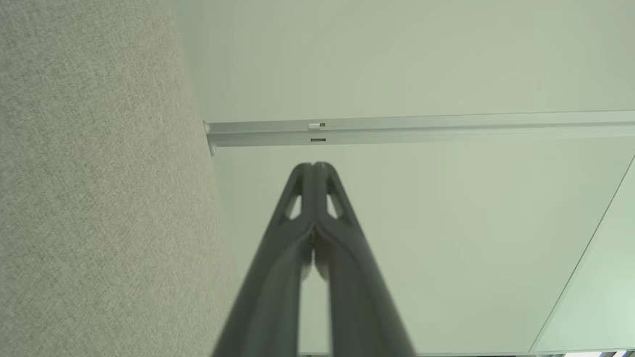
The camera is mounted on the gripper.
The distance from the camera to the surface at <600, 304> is 102 cm.
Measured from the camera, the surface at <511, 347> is 117 cm away.
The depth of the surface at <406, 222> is 86 cm.
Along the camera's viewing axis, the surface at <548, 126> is 67 cm out.
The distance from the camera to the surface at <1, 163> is 14 cm.
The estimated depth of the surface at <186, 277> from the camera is 33 cm.
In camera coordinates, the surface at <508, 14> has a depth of 55 cm.
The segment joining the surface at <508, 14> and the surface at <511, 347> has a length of 106 cm.
